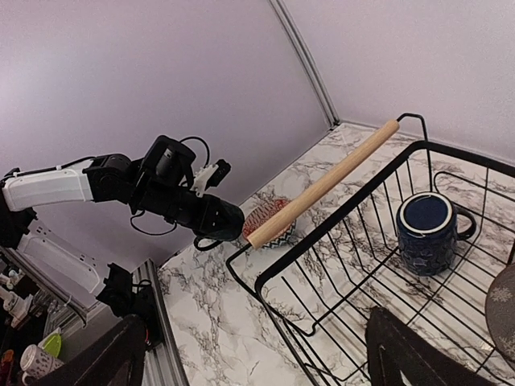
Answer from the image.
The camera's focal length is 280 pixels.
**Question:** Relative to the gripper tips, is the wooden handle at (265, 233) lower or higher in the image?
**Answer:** The wooden handle at (265, 233) is higher in the image.

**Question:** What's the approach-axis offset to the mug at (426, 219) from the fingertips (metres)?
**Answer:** Still 0.187 m.

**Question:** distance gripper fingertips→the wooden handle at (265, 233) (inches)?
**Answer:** 8.0 in.

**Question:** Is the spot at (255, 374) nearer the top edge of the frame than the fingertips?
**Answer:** No.

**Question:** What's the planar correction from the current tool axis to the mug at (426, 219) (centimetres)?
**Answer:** The in-plane displacement from the gripper axis to the mug at (426, 219) amounts to 21.7 cm to the right and 7.2 cm down.

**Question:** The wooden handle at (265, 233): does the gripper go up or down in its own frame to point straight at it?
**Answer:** For pointing at the wooden handle at (265, 233), the required vertical shift in the tool frame is down.

